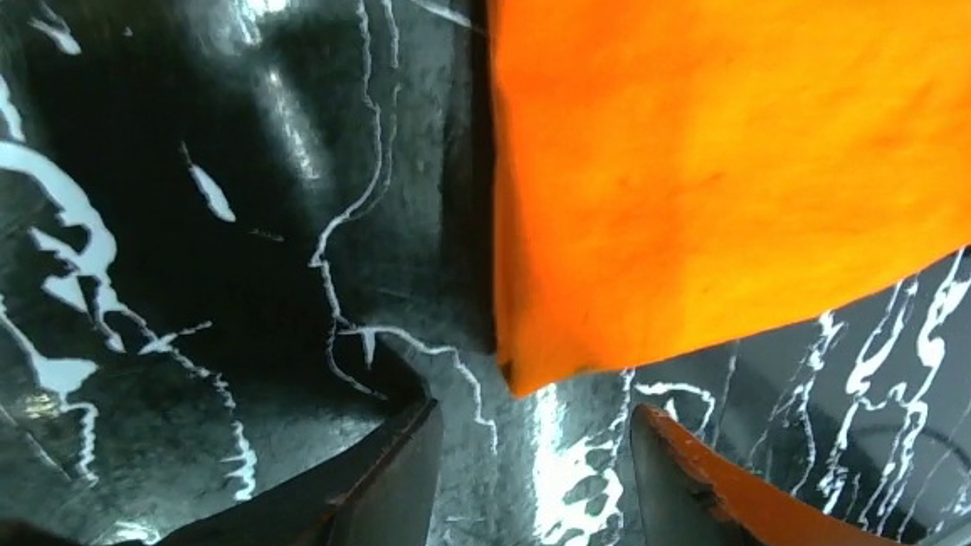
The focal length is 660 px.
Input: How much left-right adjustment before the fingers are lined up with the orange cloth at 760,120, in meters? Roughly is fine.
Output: 0.05 m to the right
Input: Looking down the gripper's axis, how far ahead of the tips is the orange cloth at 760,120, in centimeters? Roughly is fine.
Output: ~4 cm
